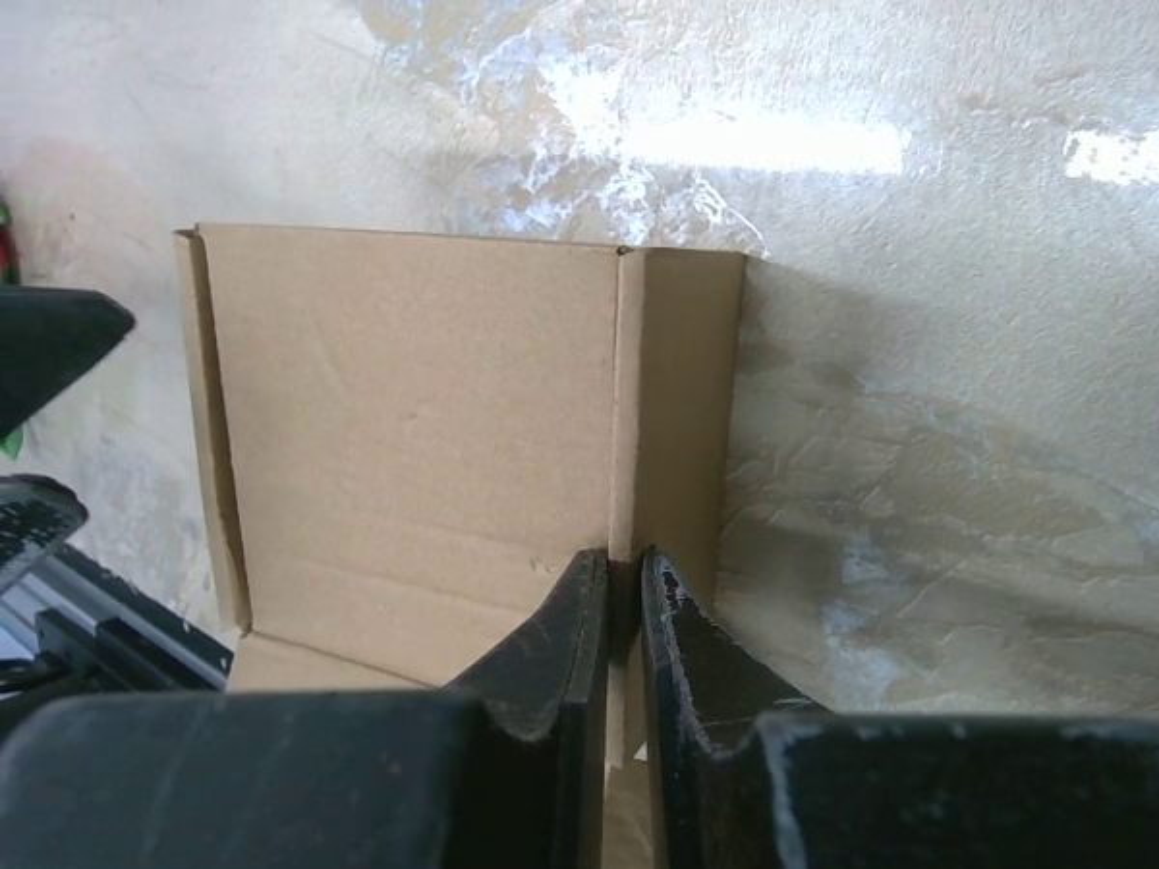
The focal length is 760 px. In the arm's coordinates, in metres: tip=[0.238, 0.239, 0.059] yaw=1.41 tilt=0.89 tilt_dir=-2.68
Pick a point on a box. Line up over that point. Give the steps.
Box: pixel (435, 414)
Going straight down, the gripper lands at: (707, 532)
Offset right in the picture ≈ -0.036 m
Offset up in the picture ≈ 0.030 m
Picture right, in the arm's axes = (cos(yaw), sin(yaw)) = (cos(1.41), sin(1.41)) = (0.160, 0.987)
Picture up, in the arm's axes = (-sin(yaw), cos(yaw)) = (-0.987, 0.160)
Move = offset right * picture right + offset up * picture up = -0.036 * (0.160, 0.987) + 0.030 * (-0.987, 0.160) = (-0.035, -0.031) m
Goal = tip + move = (0.238, 0.239) + (-0.035, -0.031) = (0.203, 0.208) m
Distance to move = sqrt((-0.035)^2 + (-0.031)^2) = 0.047 m
Lined up before the move (within 0.02 m)? 0.047 >= 0.02, so no
